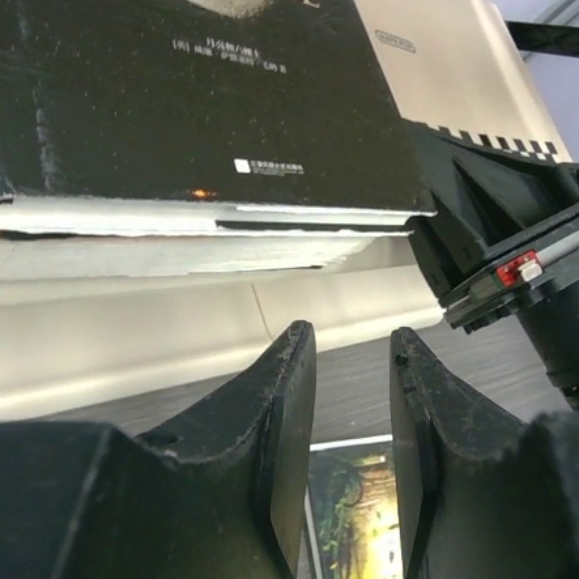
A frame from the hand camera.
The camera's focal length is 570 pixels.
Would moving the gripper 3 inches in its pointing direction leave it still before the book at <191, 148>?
No
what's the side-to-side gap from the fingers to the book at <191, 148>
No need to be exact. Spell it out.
Two inches to the left
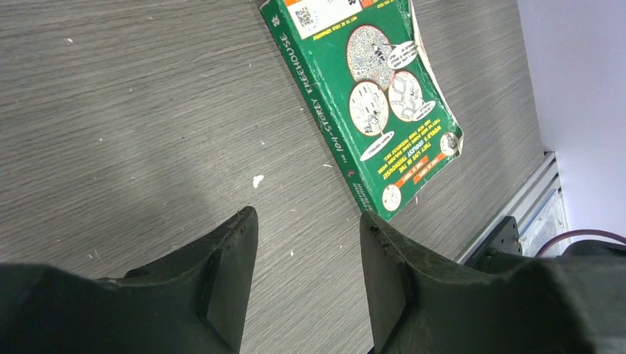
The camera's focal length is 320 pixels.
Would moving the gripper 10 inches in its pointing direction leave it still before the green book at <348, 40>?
No
